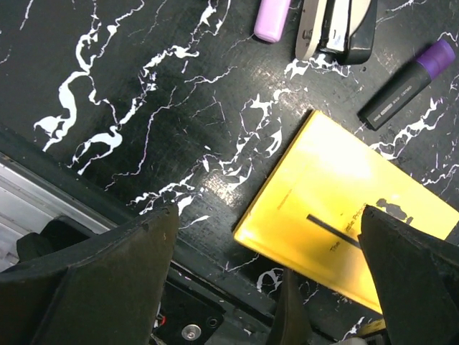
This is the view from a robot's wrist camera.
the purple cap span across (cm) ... 3.3
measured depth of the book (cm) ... 31.6
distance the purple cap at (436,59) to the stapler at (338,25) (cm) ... 10.9
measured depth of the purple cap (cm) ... 29.6
